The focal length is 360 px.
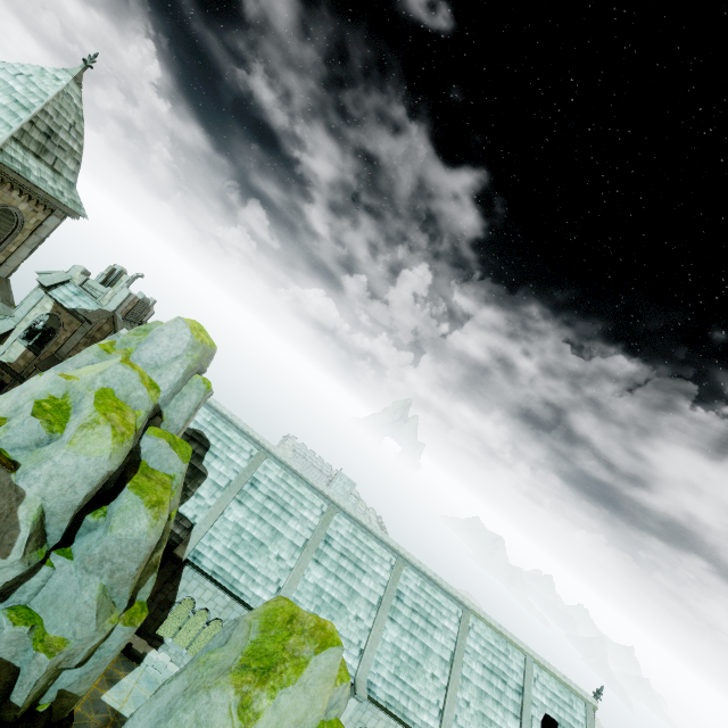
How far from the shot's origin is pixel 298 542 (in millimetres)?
22484

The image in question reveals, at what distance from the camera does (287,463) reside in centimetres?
2458

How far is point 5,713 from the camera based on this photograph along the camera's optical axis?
1036 centimetres

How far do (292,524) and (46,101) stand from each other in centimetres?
2453

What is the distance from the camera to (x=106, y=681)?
1503 cm

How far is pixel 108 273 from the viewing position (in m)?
31.9

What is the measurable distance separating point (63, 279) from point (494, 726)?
42509 mm

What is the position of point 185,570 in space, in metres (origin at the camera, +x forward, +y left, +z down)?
(19.31, 9.45, 10.95)

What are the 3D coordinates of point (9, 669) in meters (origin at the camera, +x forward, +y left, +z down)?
(10.09, 9.82, 8.46)

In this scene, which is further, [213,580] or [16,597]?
[213,580]

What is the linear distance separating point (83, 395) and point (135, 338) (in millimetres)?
4486

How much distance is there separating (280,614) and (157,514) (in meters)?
5.08

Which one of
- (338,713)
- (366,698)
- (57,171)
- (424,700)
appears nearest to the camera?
(338,713)

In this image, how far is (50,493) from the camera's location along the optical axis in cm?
969

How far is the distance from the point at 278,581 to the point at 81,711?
9.15 m

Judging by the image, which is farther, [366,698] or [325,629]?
[366,698]

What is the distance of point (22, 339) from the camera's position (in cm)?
2709

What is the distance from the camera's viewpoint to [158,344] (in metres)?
14.6

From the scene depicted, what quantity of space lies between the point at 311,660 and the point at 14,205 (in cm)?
2228

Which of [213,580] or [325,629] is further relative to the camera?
[213,580]

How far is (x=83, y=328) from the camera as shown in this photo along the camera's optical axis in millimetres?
27422

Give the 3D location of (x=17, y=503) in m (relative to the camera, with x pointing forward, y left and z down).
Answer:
(9.34, 8.88, 3.57)

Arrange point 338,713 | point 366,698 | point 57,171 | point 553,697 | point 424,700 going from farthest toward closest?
point 553,697, point 424,700, point 366,698, point 57,171, point 338,713
